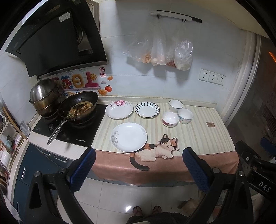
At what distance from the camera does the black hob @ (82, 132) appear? 66.2cm
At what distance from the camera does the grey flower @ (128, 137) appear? 64.9cm
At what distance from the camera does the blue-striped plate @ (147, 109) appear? 84.2cm
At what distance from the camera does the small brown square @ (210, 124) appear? 72.6cm
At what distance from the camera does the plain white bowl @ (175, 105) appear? 82.0cm
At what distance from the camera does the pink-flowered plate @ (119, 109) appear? 84.5cm
